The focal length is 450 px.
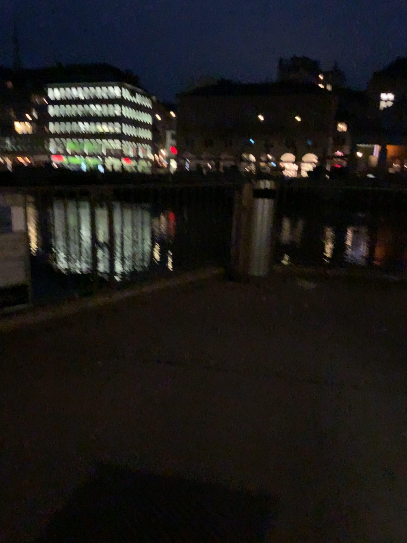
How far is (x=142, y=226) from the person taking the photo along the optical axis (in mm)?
4461

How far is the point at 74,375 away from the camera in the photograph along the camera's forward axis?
2875 mm

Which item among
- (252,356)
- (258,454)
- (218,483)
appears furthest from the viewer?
(252,356)

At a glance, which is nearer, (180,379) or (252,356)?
(180,379)

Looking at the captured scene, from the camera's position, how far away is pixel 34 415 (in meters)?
2.42

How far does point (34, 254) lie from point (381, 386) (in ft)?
9.07

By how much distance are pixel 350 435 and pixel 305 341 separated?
129 centimetres

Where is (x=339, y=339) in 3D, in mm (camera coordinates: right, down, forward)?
(1096, 593, 3605)

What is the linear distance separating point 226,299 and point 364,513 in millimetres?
2907

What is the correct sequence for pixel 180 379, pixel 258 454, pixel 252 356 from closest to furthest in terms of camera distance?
pixel 258 454 → pixel 180 379 → pixel 252 356

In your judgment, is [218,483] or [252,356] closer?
[218,483]

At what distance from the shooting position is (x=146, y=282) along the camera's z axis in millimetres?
4688

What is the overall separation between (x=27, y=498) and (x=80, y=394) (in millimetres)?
809

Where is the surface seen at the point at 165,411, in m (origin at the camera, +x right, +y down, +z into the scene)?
(-0.21, 0.81, 2.48)

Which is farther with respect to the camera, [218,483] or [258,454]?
[258,454]

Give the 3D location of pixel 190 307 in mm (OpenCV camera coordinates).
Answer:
(-113, 400, 4277)

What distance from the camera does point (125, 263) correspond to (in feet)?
14.3

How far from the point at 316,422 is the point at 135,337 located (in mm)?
1655

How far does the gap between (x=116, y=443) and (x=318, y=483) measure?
3.17 feet

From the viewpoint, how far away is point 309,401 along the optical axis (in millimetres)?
2605

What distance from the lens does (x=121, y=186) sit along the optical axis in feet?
13.6

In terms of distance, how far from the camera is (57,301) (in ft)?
12.9

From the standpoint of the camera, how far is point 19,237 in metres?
3.63
